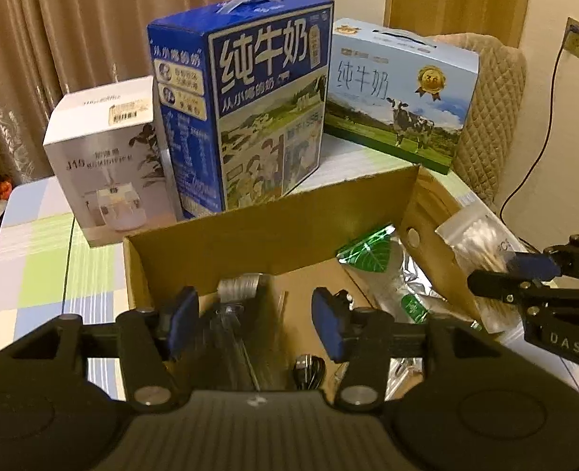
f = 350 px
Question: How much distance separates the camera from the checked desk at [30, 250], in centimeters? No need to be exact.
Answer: 42

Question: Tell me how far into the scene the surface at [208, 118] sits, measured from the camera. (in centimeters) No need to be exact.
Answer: 32

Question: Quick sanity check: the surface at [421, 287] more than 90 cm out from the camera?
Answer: no

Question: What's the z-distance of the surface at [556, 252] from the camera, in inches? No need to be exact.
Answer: 7

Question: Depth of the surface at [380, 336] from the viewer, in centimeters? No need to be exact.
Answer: 9

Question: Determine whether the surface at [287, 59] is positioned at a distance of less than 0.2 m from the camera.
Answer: no

